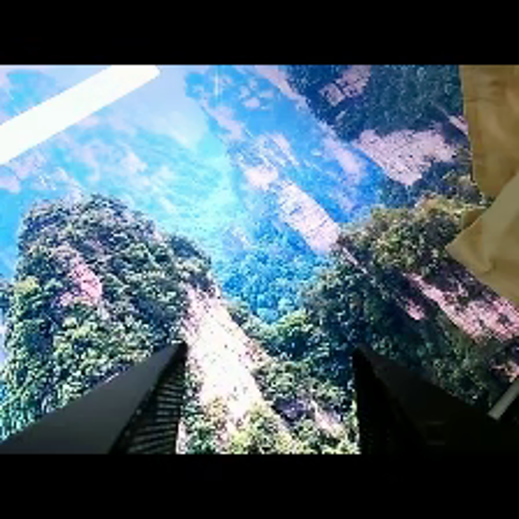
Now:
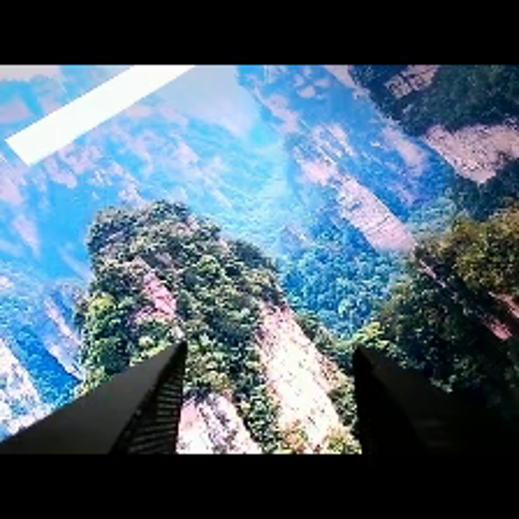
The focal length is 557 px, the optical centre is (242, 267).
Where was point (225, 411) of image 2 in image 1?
hidden
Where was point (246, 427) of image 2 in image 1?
hidden
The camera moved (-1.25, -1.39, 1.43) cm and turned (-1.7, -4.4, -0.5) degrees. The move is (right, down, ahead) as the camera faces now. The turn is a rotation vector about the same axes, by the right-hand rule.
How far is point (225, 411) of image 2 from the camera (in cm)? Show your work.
Match in image 1: hidden, so can't triangulate
Estimated depth ~ 17.5 cm
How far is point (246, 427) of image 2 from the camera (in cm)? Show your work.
Match in image 1: hidden, so can't triangulate
Estimated depth ~ 17.3 cm
